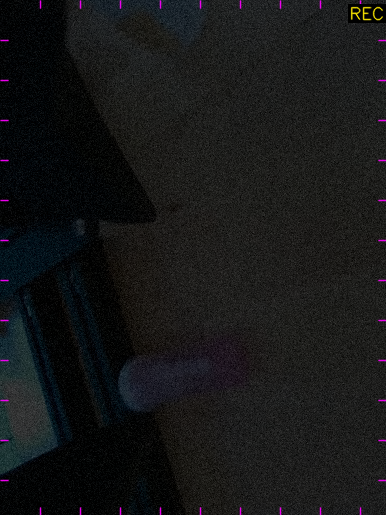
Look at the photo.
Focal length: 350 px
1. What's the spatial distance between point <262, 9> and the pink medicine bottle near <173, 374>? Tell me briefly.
Close to 167 mm.
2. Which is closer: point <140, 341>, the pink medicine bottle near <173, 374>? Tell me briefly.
The closer one is the pink medicine bottle near <173, 374>.
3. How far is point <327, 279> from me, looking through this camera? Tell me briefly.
About 139 mm from the camera.
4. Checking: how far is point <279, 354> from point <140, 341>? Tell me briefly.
It comes to 84 mm.
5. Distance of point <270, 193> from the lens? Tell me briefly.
Around 152 mm.
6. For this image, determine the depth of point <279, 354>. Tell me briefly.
The depth is 151 mm.
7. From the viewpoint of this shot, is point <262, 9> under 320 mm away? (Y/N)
Y
